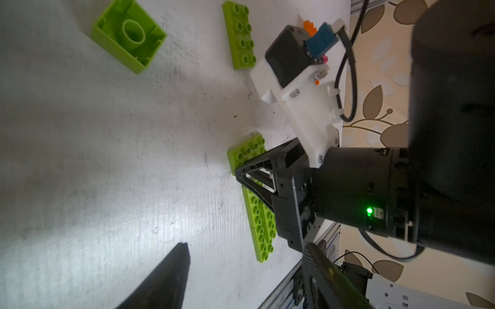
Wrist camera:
(1) Up or down: which image direction moves the gripper away from the lime-green brick near 128,33? Answer in JSON.
Solution: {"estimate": "down"}
(2) Getting the small green square brick near 250,148 to the lime-green brick near 128,33 means moving it which way on screen, right or left? Answer in JSON.
Solution: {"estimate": "left"}
(3) Looking at the small green square brick near 250,148, would the lime-green brick near 128,33 have to come closer to the camera or go farther from it to end up there? Answer in JSON.
Solution: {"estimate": "farther"}
(4) Direction in the image for moving the small green square brick near 250,148 to the lime-green brick near 128,33? Answer up or down. Answer in JSON.
Solution: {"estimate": "up"}
